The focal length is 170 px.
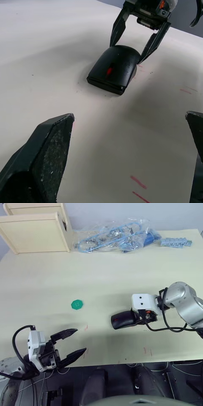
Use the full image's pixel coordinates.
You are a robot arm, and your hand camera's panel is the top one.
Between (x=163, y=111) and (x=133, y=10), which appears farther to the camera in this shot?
(x=133, y=10)

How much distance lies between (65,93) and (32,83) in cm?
4.8

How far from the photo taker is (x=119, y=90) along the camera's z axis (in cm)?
23.3

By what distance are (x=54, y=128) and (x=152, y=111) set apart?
0.562 ft

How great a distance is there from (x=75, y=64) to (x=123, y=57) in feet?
0.277

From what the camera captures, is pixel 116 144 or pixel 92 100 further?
pixel 92 100

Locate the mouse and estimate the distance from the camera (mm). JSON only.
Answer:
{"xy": [114, 68], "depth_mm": 243}

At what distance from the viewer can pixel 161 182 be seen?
0.475 ft

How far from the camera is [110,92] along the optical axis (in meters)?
0.240

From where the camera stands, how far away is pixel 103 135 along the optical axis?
0.176 meters

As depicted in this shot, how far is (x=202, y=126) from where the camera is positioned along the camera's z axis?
0.267ft

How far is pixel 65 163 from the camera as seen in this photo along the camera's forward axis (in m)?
0.088

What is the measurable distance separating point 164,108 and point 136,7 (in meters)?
0.168

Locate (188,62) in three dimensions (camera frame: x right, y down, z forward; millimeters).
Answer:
(216, -96, 389)

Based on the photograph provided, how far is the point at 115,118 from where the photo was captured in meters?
0.199

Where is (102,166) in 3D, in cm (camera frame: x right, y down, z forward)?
(0.1, 5.8, 14.8)

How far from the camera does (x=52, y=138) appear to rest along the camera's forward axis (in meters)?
0.073

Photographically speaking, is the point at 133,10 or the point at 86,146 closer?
the point at 86,146
